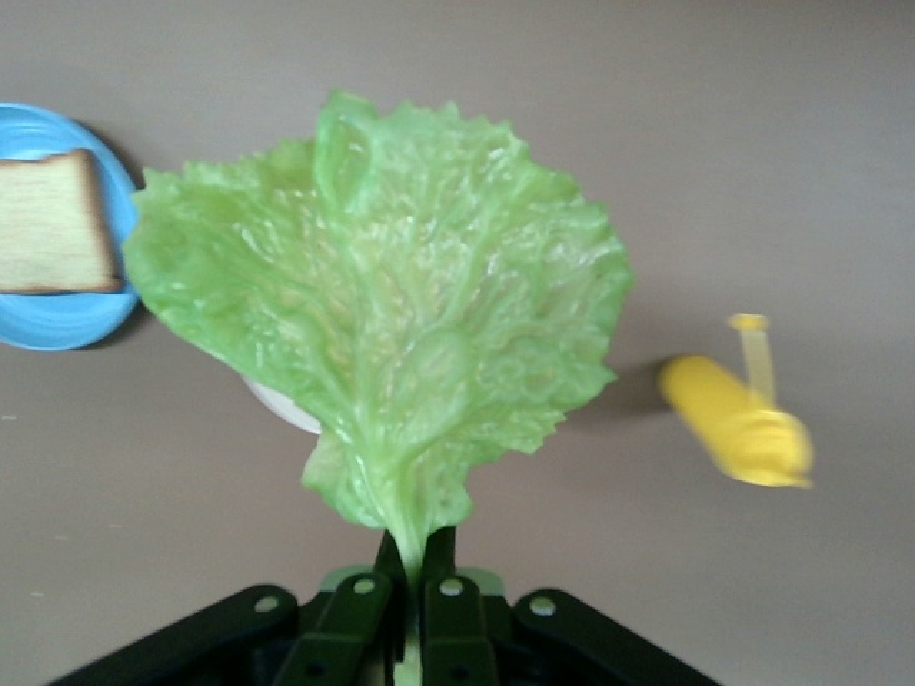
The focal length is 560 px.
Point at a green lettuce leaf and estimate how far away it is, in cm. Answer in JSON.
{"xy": [421, 282], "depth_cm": 11.1}
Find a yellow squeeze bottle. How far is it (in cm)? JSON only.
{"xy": [758, 443], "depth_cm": 31.1}
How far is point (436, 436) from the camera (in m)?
0.120
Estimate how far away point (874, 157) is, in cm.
41.2
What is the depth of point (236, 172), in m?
0.106
